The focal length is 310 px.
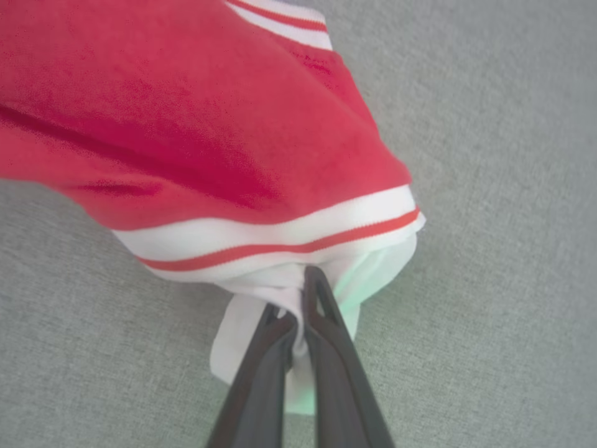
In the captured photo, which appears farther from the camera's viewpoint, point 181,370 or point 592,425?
point 592,425

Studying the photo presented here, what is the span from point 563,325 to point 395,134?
153mm

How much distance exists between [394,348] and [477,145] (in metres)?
0.12

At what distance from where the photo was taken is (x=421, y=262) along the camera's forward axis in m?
0.16

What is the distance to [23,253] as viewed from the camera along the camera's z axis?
0.395ft

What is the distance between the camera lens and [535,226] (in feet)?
0.57

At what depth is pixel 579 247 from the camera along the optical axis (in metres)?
0.18

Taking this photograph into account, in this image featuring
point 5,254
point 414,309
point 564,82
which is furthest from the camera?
point 564,82

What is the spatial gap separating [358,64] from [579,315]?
0.20m

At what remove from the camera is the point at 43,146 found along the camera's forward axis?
10.1cm

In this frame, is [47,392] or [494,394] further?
[494,394]

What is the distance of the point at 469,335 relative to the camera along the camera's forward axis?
166 mm

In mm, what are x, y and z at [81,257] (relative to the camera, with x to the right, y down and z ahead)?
(-90, 14, 125)

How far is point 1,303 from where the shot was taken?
12.0 centimetres

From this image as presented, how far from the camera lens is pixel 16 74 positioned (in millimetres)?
95

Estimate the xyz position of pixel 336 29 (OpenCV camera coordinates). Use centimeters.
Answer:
(1.9, -9.4, 14.8)

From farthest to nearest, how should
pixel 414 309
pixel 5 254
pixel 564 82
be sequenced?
pixel 564 82 > pixel 414 309 > pixel 5 254

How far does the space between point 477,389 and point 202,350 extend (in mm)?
149

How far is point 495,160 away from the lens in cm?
16.9

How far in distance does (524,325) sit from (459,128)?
4.58 inches

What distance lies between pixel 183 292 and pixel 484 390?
0.17 meters

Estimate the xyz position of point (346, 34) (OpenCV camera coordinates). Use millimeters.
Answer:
(24, -92, 149)
